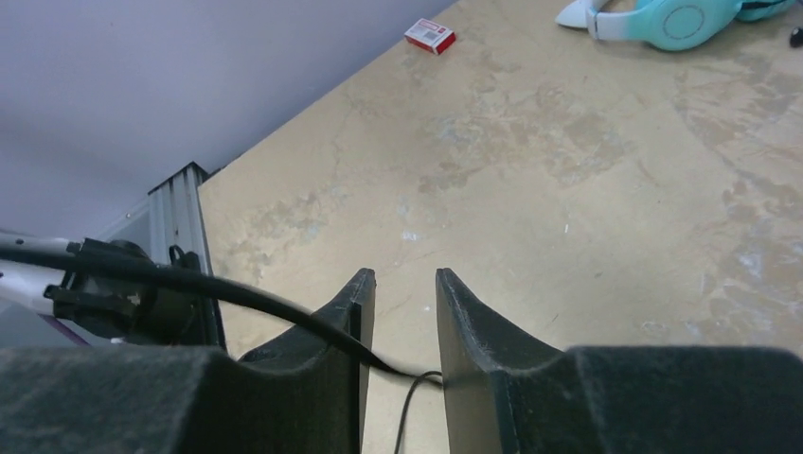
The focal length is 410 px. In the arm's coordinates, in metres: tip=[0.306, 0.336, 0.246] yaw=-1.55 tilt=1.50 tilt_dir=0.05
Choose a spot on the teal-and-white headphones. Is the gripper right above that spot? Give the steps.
Teal-and-white headphones: at (676, 24)
Spot straight below the gripper: (520, 402)
Gap right in the picture ≈ 0.212 m
Gap up in the picture ≈ 0.320 m
Picture right, in the arm's axes = (cos(yaw), sin(yaw)) = (cos(-1.55), sin(-1.55)) = (0.021, -1.000)
Picture up, in the arm's axes = (-sin(yaw), cos(yaw)) = (1.000, 0.021)
Move = gap right * picture right + gap up * picture up = 0.212 * (0.021, -1.000) + 0.320 * (1.000, 0.021) = (0.324, -0.205) m
Goal = tip + move = (0.306, 0.336) + (0.324, -0.205) = (0.630, 0.131) m
Distance to move = sqrt(0.324^2 + (-0.205)^2) = 0.383 m
Lined up (within 0.02 m)? 0.383 >= 0.02, so no
